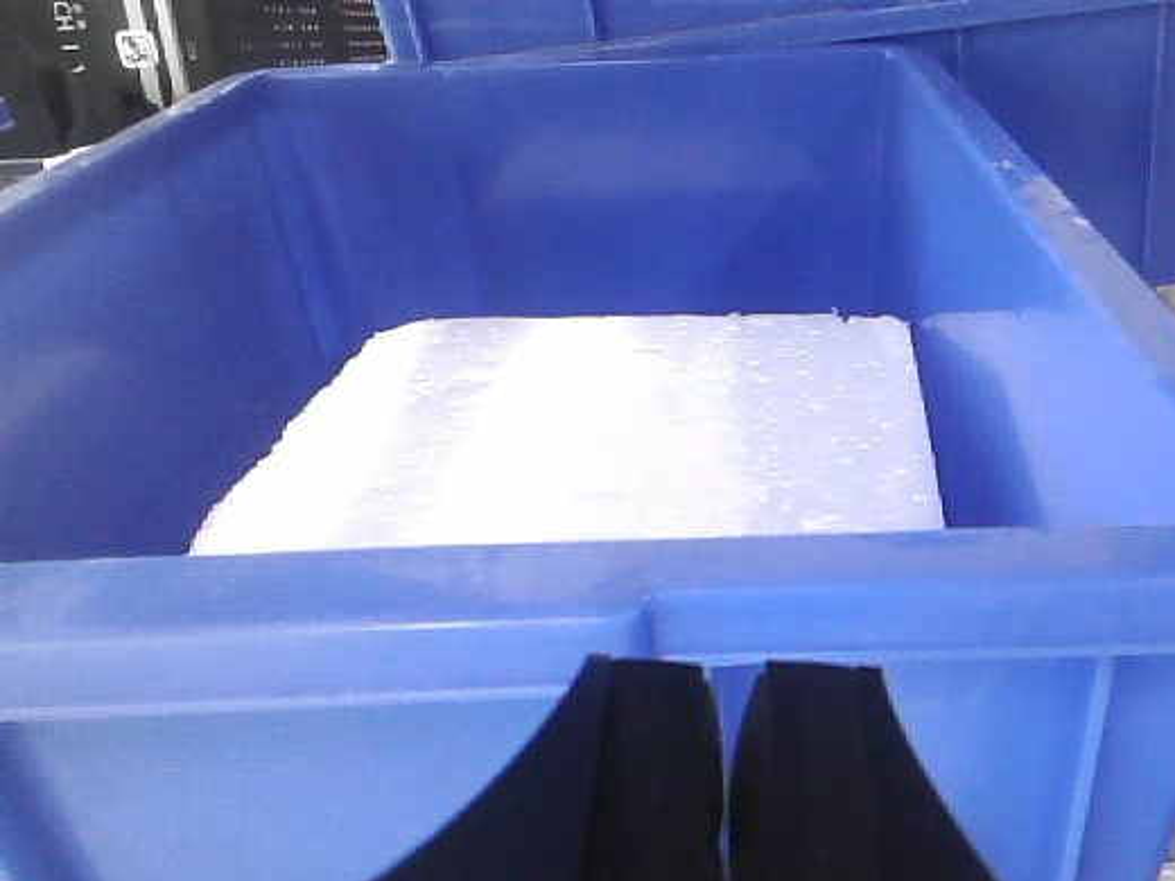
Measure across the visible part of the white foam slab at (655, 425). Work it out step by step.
Physical size: about 24.5 cm
Opposite edges: (282, 438), (923, 416)
Size in the image = sqrt((923 - 282)^2 + (438 - 416)^2) = 641 px
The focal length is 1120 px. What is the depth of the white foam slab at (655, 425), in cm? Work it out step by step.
Distance = focal length * physical size / size in the image = 1120 * 24.5 / 641 = 42.8 cm
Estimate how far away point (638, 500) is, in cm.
36.8
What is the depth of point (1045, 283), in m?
0.30
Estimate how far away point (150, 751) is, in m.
0.20
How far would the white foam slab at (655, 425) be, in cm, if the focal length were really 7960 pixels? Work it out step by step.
Distance = focal length * physical size / size in the image = 7960 * 24.5 / 641 = 304.2 cm
